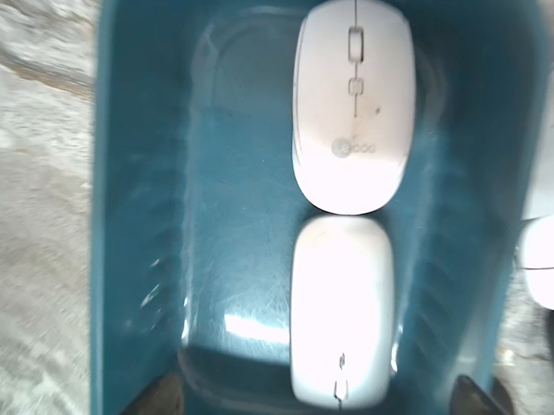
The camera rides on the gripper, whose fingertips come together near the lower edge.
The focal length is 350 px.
Is the silver mouse @ [340, 308] leftward or rightward of the gripper?
right
Is the storage box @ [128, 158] leftward or rightward of the gripper?
left
Is the white mouse @ [355, 105] leftward or rightward of the gripper?
right
In the gripper's frame of reference, is the storage box up or down from the jaws' axis, and how much? I need it in inches.
1.4 up
Project the fingertip-to-silver mouse @ [340, 308] vector onto the approach axis: how long is it? I need it in inches. Just the number.
3.1
Which direction along the image's vertical axis must the gripper shift to point at the white mouse @ [355, 105]?
up
